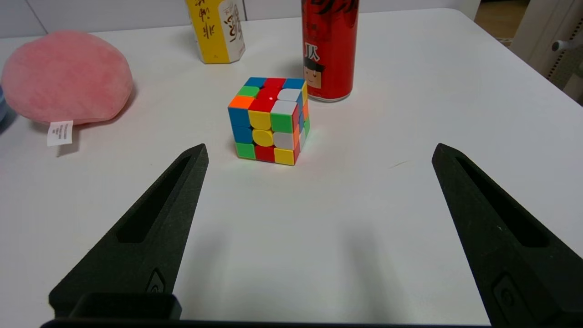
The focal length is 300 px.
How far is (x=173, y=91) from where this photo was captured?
1.271 ft

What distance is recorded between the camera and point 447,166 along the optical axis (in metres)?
0.108

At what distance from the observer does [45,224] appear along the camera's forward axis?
0.239 metres

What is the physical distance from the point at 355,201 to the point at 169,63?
0.376 m

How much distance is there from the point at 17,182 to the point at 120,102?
0.125m

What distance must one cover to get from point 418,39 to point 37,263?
1.723 feet

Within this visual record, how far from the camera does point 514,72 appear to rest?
36.5 cm

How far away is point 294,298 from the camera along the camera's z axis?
183 millimetres

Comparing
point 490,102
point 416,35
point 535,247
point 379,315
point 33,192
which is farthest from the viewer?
point 416,35

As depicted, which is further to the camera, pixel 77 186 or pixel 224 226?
pixel 77 186

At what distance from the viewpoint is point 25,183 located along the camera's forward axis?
0.276 metres

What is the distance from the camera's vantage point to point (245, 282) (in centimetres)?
19.2

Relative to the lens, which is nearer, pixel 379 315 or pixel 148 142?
pixel 379 315

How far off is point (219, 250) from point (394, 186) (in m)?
0.147

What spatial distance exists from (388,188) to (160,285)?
0.656ft

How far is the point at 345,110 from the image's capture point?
32.7cm

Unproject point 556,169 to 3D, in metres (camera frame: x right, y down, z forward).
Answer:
(0.220, 0.003, 0.245)

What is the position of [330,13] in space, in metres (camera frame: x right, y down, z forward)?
(0.035, -0.143, 0.277)

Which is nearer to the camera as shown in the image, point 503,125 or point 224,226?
point 224,226

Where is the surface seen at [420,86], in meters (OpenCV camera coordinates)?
(0.152, -0.096, 0.355)

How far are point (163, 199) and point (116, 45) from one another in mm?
570

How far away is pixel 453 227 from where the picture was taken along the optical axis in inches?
8.34

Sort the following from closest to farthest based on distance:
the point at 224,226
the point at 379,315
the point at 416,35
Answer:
the point at 379,315 < the point at 224,226 < the point at 416,35
